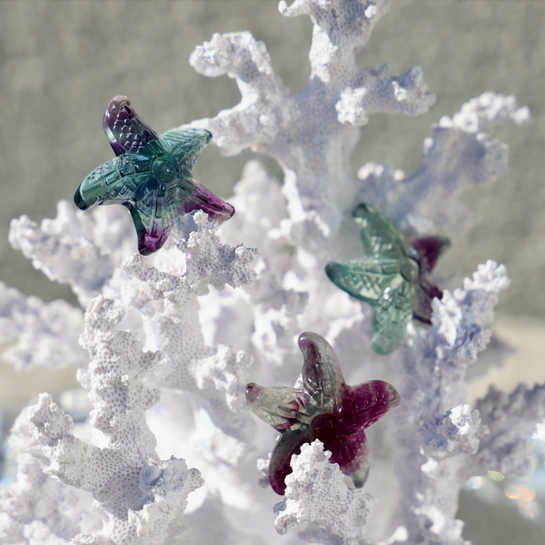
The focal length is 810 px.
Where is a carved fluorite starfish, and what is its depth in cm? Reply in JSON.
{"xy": [322, 413], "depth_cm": 18.9}
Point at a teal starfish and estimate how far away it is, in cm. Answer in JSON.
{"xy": [150, 175], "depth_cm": 18.5}
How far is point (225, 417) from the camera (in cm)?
21.3
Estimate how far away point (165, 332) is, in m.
0.21
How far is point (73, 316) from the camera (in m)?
0.27
